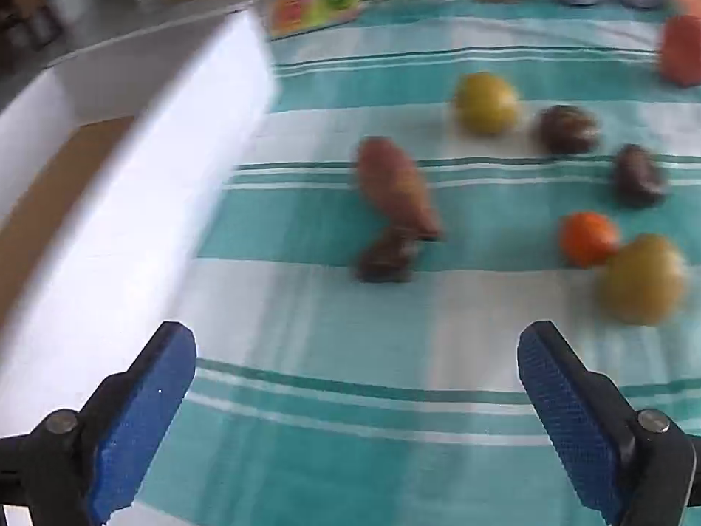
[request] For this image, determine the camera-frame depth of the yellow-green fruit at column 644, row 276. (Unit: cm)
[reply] 18.7 cm.
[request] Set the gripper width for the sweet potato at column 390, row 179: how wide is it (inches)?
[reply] 1.4 in.
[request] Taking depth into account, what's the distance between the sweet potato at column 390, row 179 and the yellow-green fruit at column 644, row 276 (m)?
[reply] 0.158 m.
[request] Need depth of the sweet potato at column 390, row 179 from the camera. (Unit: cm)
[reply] 27.8 cm.
